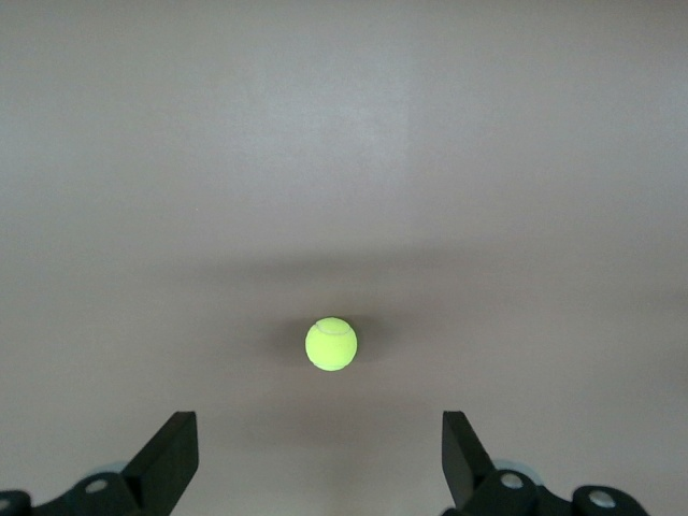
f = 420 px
Counting only the direction the gripper points, the tennis ball is ahead of the jaw tips by 31.4 cm.
